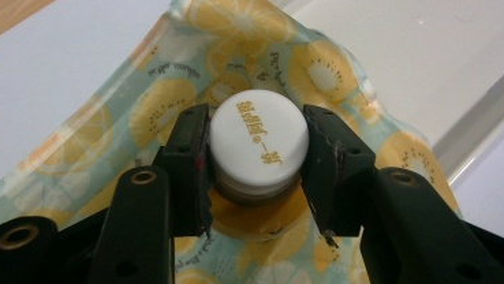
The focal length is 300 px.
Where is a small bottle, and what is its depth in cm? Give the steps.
Position in the image: (258, 130)
Endpoints: (213, 165), (301, 165)
Span in pixels = 301 - 213 = 88 px
True span: about 2.7 cm
Distance from the camera = focal length * true span / span in pixels = 300 * 2.7 / 88 = 9.2 cm
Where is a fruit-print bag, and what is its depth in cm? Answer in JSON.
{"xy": [224, 47], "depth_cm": 16.3}
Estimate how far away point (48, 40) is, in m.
0.30
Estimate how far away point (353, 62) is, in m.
0.15
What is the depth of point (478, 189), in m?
0.24
